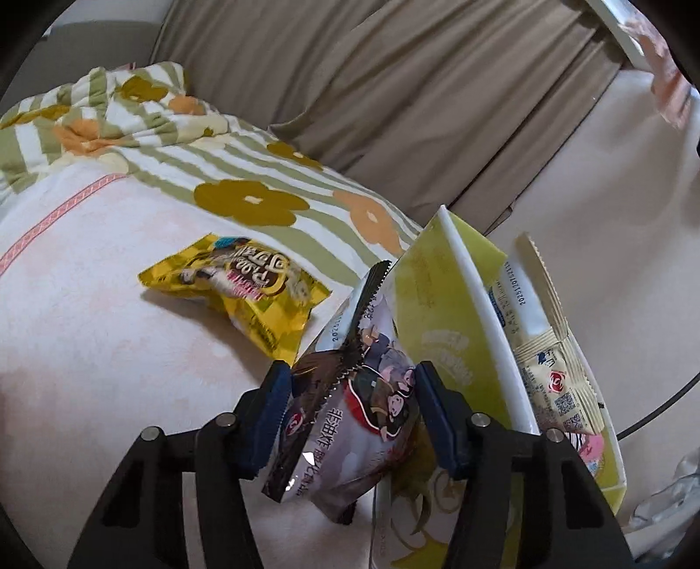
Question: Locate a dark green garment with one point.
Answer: not visible

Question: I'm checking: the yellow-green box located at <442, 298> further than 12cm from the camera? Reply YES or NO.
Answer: YES

